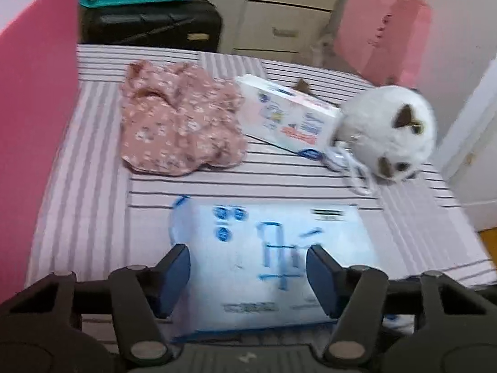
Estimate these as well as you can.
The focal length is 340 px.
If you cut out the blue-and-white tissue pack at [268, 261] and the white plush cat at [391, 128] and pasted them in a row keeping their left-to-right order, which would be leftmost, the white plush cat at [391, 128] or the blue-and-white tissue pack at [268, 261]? the blue-and-white tissue pack
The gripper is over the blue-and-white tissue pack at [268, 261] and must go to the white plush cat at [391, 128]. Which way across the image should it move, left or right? right
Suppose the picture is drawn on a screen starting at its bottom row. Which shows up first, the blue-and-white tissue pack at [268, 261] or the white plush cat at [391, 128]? the blue-and-white tissue pack
